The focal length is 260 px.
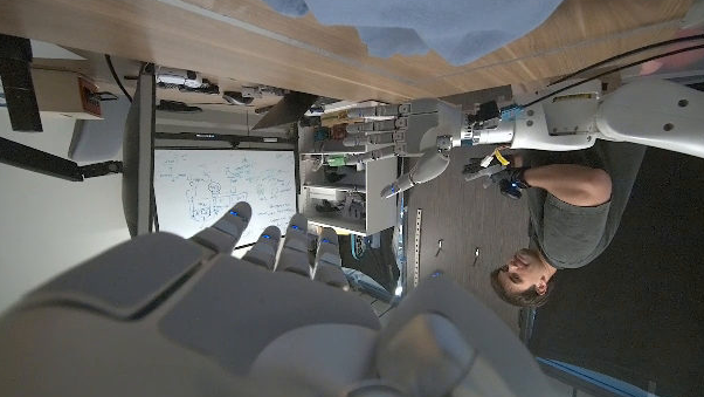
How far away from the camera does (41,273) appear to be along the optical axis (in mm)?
1546

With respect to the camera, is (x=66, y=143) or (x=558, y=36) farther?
(x=66, y=143)

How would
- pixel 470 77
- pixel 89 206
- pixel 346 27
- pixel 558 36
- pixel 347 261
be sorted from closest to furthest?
pixel 346 27, pixel 558 36, pixel 470 77, pixel 89 206, pixel 347 261

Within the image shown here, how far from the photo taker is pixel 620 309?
1379 mm

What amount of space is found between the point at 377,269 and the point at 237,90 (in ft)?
6.103

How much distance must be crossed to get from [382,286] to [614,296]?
1558 mm

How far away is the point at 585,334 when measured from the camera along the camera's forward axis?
1485 mm

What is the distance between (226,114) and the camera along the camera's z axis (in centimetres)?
201.2

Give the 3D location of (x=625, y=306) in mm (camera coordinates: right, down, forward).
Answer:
(1422, 521, 1363)

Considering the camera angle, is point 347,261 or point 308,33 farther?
point 347,261

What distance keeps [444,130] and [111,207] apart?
224.2cm

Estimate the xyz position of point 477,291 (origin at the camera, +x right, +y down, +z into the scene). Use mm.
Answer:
(963, 659, 1987)

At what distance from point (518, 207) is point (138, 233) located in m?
1.977

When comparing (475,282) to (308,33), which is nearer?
(308,33)

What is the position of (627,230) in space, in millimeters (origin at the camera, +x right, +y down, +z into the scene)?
(1389, 150, 1335)

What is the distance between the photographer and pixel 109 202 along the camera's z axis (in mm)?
1740

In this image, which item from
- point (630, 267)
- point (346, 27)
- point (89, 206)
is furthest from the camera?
point (89, 206)

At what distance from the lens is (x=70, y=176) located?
63.5 cm

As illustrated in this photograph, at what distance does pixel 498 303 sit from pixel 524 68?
1.744 m

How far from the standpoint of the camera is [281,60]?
0.521 metres

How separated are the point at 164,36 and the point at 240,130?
1816 mm

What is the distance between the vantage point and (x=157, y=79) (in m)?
0.695

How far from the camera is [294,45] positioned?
456mm
